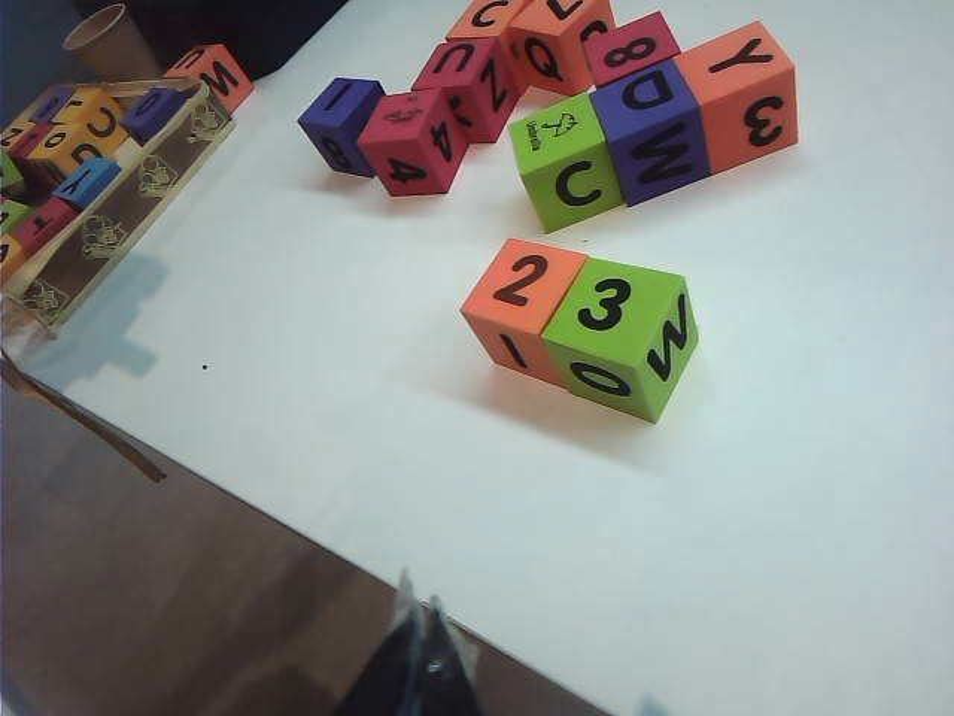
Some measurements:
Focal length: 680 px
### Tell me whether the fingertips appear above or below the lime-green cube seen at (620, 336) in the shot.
below

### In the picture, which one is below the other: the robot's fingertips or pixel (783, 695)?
pixel (783, 695)

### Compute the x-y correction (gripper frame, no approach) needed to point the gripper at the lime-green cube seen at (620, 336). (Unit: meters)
0.064 right / 0.066 down

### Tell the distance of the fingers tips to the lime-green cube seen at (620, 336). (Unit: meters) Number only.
0.216

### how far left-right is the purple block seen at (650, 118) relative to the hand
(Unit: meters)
0.091 right

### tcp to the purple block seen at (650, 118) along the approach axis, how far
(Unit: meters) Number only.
0.318

